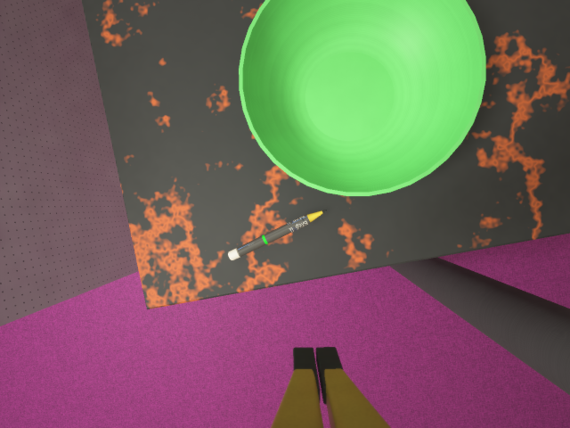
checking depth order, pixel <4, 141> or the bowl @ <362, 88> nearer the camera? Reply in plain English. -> Pretty sure it's the bowl @ <362, 88>.
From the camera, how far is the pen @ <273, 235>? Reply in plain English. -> The depth is 25.3 centimetres.
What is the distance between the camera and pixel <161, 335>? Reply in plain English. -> Somewhere near 98.1 centimetres.
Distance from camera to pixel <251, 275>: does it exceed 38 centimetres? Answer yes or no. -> No
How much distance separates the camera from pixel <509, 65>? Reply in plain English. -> I'd say 24.3 centimetres.
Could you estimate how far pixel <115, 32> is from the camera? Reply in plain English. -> That's 26.8 centimetres.
